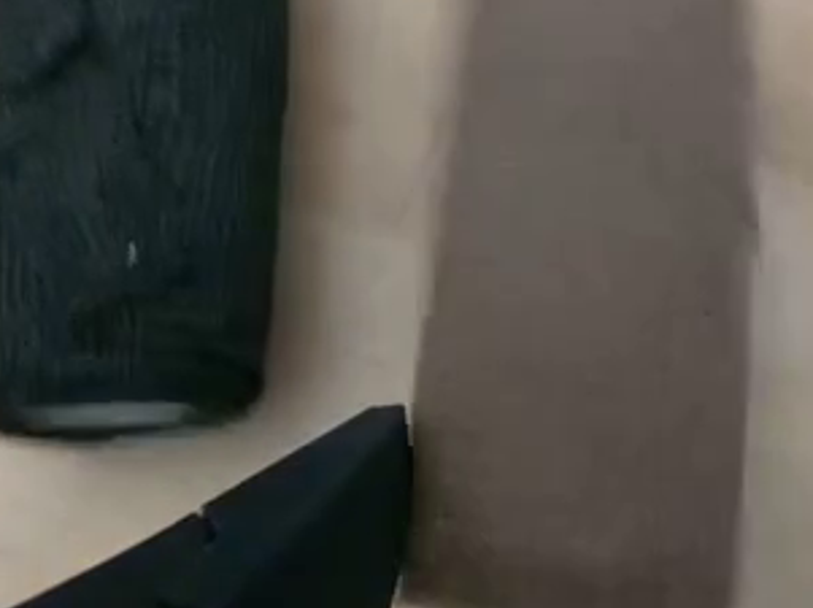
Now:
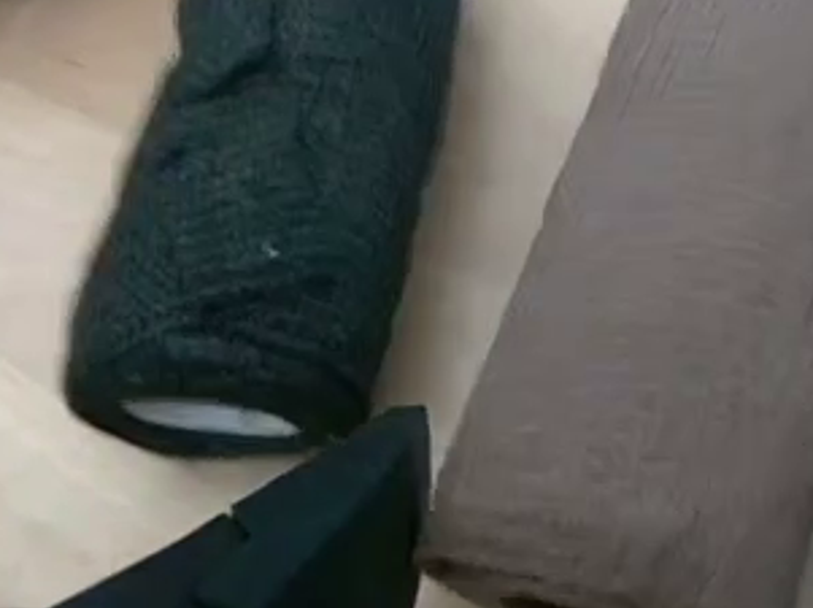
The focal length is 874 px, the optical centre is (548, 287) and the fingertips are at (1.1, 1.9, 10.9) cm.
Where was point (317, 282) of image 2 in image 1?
[185, 274]
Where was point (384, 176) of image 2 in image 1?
[235, 153]
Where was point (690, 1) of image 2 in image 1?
out of view
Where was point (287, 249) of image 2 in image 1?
[148, 248]
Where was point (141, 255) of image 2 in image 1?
out of view
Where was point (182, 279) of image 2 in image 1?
[46, 296]
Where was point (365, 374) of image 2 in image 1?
[253, 351]
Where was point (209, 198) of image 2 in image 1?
[54, 205]
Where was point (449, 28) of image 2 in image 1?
out of view
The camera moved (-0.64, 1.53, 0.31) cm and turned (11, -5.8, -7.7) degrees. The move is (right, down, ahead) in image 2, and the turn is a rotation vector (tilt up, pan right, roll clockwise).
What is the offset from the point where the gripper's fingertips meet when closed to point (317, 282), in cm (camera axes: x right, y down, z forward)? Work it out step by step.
Match in image 1: (185, 274)
Lens distortion: small
Corrected for the turn = (185, 274) rotated by (-11, 5.8, 7.7) degrees = (275, 399)
Parallax in y = 399 - 282 = 117 px
Pixels from centre = 399 - 287 = 112 px
Depth = (focal length * move down - pixels from centre * move ahead) / parallax = (874 * 1.53 - 112 * 0.31) / 117 = (1337.22 - 34.72) / 117 = 1302.5 / 117 = 11.1 cm
Right of the camera = (x - centre x) * depth / focal length = (317 - 548) * 11.1 / 874 = -2.9 cm
Down from the camera = (y - centre y) * depth / focal length = (282 - 287) * 11.1 / 874 = -0.1 cm
Offset = (right, down, depth) - fingertips = (-2.9, -0.1, 11.1) - (1.1, 1.9, 10.9) = (-4.0, -2.0, 0.2) cm
Between the fingers? maybe
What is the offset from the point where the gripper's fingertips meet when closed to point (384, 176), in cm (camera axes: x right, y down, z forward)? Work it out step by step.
Match in image 1: (235, 153)
Lens distortion: small
Corrected for the turn = (235, 153) rotated by (-11, 5.8, 7.7) degrees = (344, 290)
Parallax in y = 290 - 176 = 114 px
Pixels from centre = 290 - 287 = 3 px
Depth = (focal length * move down - pixels from centre * move ahead) / parallax = (874 * 1.53 - 3 * 0.31) / 114 = (1337.22 - 0.93) / 114 = 1336.29 / 114 = 11.7 cm
Right of the camera = (x - centre x) * depth / focal length = (384 - 548) * 11.7 / 874 = -2.2 cm
Down from the camera = (y - centre y) * depth / focal length = (176 - 287) * 11.7 / 874 = -1.5 cm
Offset = (right, down, depth) - fingertips = (-2.2, -1.5, 11.7) - (1.1, 1.9, 10.9) = (-3.3, -3.4, 0.8) cm
Between the fingers? no
